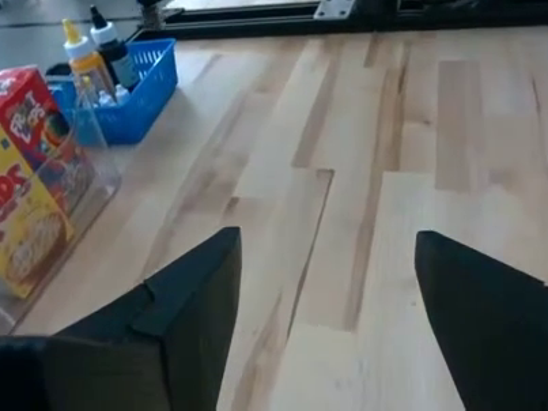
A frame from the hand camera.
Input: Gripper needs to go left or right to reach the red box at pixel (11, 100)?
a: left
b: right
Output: a
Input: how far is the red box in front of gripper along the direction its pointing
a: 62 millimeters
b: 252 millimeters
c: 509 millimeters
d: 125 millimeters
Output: b
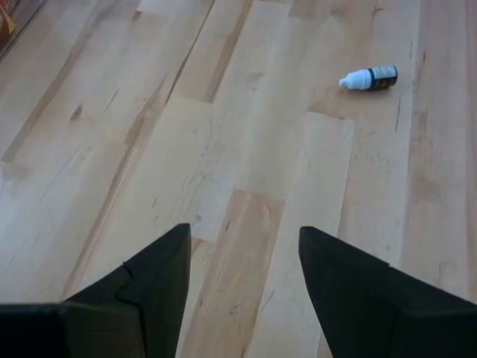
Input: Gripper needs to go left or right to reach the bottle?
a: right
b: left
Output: a
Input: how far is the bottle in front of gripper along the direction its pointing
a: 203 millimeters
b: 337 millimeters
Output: a
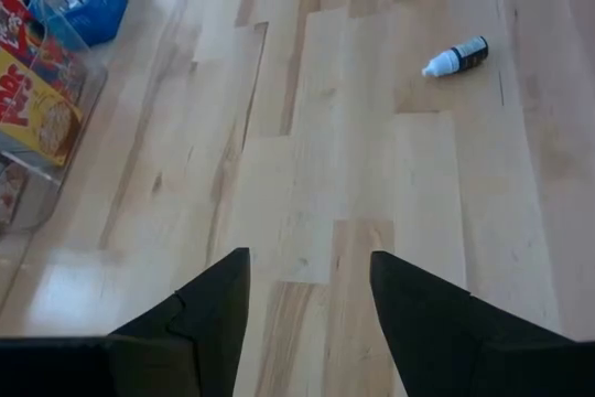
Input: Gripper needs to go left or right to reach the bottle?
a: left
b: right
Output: b
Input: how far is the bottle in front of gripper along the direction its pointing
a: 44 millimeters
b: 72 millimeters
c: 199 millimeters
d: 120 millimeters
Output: c
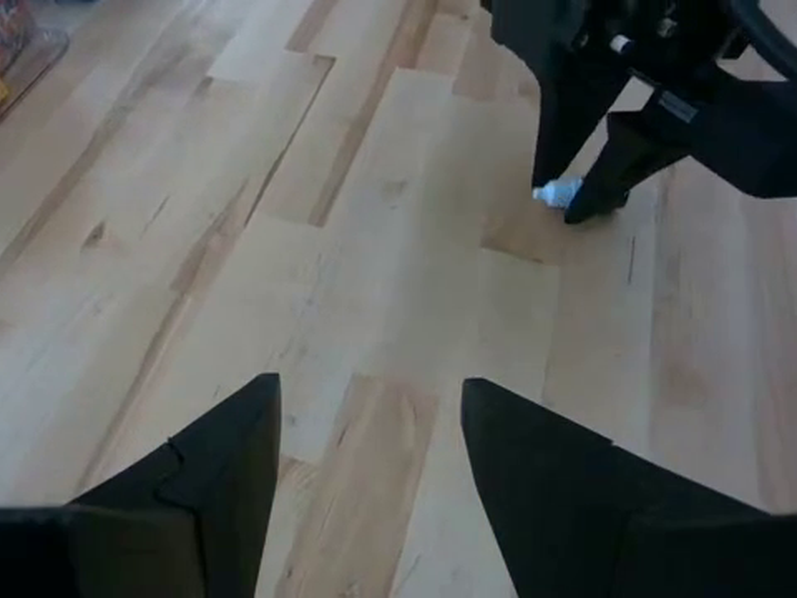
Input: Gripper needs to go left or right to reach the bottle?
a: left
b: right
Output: b
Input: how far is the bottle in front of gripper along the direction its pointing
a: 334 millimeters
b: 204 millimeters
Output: b
